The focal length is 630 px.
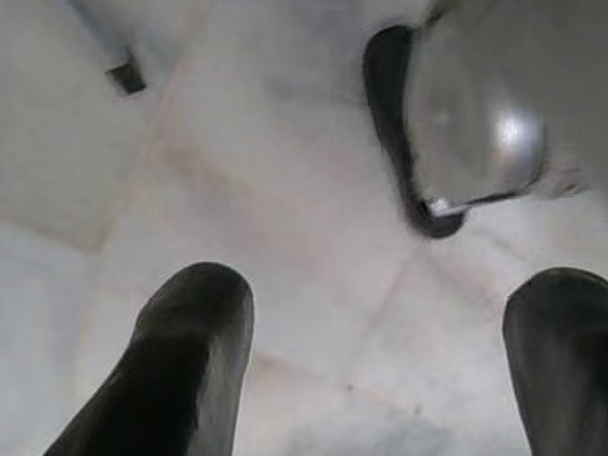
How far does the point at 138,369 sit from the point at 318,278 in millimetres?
525

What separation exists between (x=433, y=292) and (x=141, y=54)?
0.335m

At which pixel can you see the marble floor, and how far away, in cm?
[18, 132], 56.8 cm

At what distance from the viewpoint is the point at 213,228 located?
1.921 ft

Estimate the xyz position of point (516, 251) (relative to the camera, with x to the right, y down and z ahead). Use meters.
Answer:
(0.201, 0.023, 0.588)

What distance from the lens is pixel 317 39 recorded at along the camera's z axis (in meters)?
0.548

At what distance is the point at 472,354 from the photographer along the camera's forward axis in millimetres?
608

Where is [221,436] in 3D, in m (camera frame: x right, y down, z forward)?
(-0.010, 0.026, 0.078)

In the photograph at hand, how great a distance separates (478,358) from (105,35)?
17.43 inches

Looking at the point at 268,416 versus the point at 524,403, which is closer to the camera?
the point at 524,403

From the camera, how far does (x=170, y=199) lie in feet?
1.903

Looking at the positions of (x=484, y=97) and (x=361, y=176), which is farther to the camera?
(x=361, y=176)

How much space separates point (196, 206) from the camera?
581 millimetres

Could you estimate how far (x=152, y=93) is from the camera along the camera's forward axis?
0.559 m

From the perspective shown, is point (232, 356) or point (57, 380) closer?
point (232, 356)

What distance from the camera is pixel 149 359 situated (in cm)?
7.2

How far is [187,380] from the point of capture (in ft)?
0.225

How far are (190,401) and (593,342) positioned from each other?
49 mm
